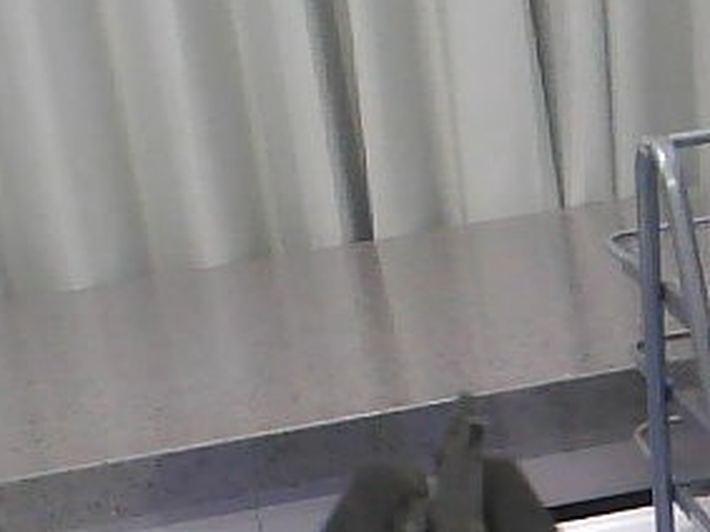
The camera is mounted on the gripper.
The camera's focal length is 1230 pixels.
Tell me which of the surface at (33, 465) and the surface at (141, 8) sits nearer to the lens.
the surface at (33, 465)
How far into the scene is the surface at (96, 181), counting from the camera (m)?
approximately 1.36 m
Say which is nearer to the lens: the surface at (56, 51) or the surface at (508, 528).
the surface at (508, 528)
